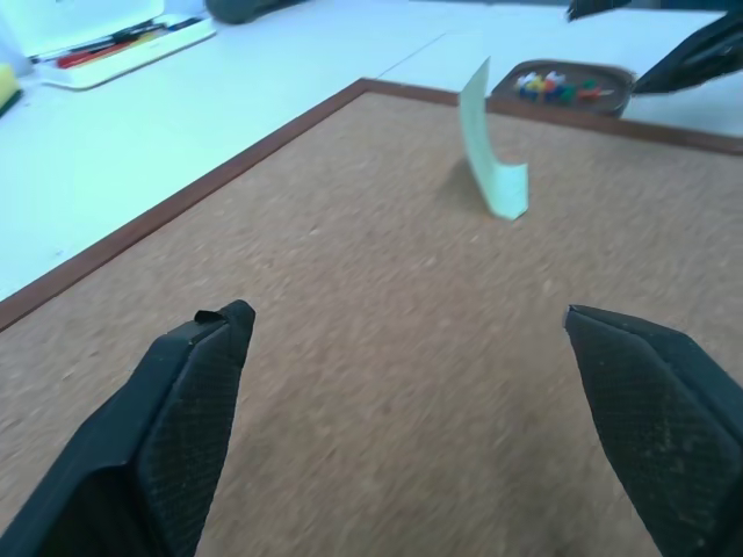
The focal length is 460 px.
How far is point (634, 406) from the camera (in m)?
0.08
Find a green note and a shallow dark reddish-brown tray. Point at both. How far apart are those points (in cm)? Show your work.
Green note: at (504, 182), depth ≈ 24.1 cm
Shallow dark reddish-brown tray: at (610, 78), depth ≈ 33.2 cm
Gap across the image ≈ 14.2 cm
Depth gap = 33.2 - 24.1 = 9.1 cm
Distance = √(gap across the image² + depth gap²) = √(14.2² + 9.1²) = 16.9 cm
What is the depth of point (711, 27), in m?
0.23
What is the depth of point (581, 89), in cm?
32.1
